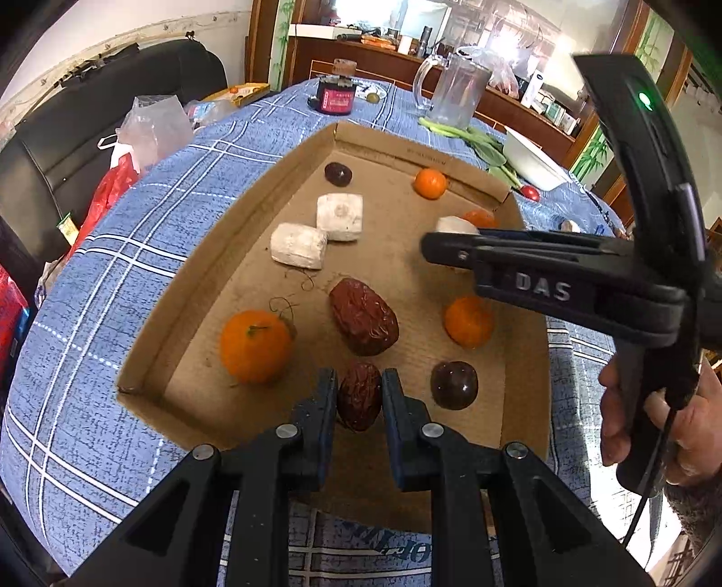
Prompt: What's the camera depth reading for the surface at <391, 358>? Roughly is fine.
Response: 0.15 metres

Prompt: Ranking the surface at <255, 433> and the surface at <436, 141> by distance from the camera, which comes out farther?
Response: the surface at <436, 141>

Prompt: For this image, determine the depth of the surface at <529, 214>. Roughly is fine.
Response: 0.30 metres

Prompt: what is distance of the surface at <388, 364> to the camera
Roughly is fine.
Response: 0.15 metres

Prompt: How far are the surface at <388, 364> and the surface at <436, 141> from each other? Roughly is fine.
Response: 0.37 metres

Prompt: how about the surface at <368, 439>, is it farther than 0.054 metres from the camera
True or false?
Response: true

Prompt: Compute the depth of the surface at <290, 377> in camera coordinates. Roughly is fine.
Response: 0.14 metres

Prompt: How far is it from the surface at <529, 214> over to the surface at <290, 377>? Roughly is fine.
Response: 0.35 metres

